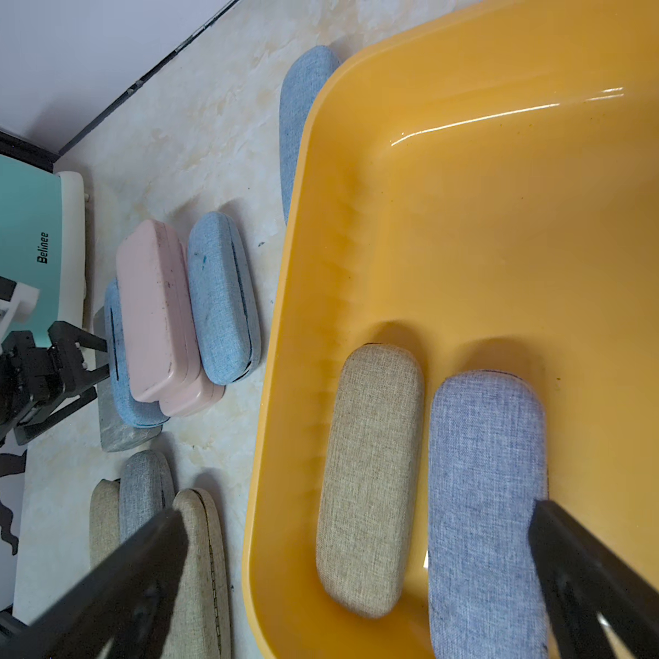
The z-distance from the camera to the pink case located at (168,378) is 32 cm.
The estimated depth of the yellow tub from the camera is 22 cm.
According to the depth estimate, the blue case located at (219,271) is 34 cm from the camera.
